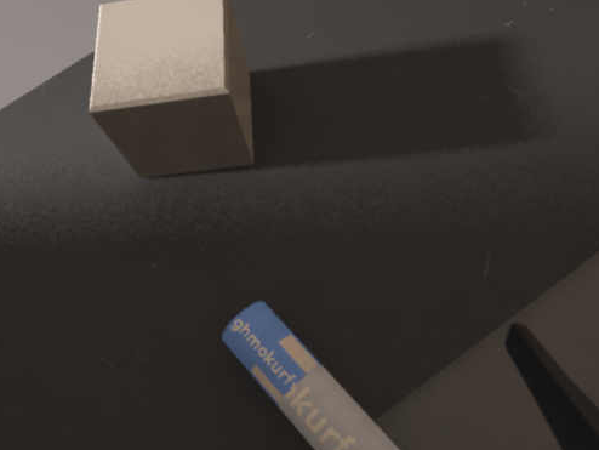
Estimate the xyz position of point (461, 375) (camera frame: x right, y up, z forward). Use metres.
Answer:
(0.059, -0.055, 0.183)

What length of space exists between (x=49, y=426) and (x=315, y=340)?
0.110m

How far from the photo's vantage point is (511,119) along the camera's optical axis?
22.2 cm

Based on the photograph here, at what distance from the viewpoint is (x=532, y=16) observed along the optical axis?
0.243m

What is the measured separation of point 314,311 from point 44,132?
0.535ft

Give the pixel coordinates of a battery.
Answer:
[312,399]

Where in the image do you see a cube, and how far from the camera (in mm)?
(174, 83), 179 mm

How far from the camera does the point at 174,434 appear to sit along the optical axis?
0.181 m

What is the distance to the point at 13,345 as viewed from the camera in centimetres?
20.0

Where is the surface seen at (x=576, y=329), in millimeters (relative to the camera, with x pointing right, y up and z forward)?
(100, -38, 187)

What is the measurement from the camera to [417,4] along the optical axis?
0.252 meters

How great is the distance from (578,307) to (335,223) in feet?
0.313

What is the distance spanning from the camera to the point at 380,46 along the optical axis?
0.244 m

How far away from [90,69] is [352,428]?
217mm

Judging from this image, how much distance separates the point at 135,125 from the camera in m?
0.189

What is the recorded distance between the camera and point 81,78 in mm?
254
